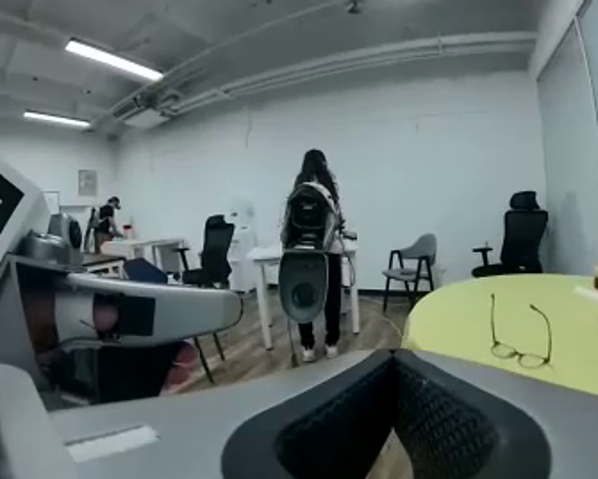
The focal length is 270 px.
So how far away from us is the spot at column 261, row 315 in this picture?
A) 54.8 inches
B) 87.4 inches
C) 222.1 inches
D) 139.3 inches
B) 87.4 inches
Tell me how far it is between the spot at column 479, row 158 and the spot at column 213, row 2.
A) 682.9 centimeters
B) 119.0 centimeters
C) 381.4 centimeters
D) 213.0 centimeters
C) 381.4 centimeters
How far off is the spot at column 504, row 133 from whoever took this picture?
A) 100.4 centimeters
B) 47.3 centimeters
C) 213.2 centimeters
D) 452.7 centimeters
C) 213.2 centimeters
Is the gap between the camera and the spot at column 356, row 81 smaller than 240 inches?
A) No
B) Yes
B) Yes
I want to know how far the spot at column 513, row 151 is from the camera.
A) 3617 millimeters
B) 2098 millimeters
B) 2098 millimeters
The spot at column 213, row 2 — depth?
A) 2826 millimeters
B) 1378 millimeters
A) 2826 millimeters
